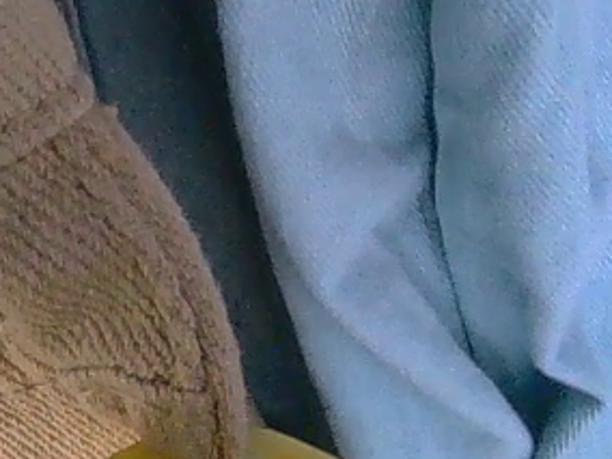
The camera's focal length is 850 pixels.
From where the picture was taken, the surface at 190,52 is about 0.21 m away.
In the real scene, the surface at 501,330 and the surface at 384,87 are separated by 0.07 m, point to point.
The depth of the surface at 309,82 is 0.15 m.
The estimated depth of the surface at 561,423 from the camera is 0.22 m.
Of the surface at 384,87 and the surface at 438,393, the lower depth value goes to the surface at 384,87.
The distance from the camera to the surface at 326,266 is 0.17 m.
